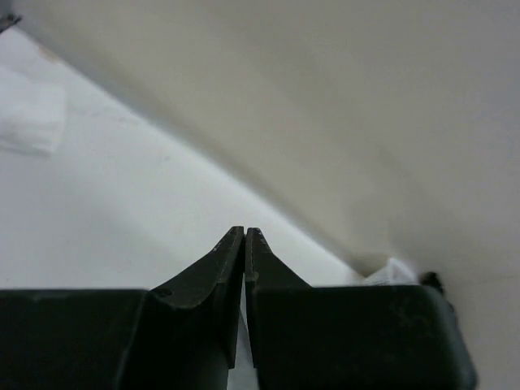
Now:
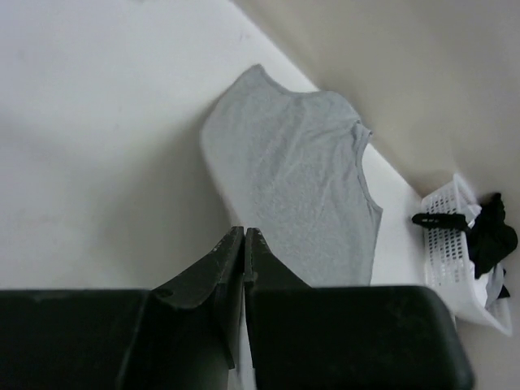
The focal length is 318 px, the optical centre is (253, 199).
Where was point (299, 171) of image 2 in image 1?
hidden
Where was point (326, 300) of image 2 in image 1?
on the gripper
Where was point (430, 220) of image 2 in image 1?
hidden
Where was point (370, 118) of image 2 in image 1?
[304, 211]
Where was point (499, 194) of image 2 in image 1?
[434, 274]
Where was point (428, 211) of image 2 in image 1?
hidden
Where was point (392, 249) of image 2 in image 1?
hidden
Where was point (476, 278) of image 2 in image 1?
hidden
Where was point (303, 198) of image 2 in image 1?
hidden
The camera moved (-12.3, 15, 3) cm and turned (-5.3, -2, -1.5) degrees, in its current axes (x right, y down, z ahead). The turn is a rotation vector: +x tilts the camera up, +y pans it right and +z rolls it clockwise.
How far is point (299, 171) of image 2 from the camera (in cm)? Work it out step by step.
Match in image 1: hidden, so can't triangulate
Depth ≈ 55.0 cm
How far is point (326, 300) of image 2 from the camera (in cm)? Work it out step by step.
Match in image 1: it moves with the camera, so can't triangulate
Depth ≈ 3.3 cm
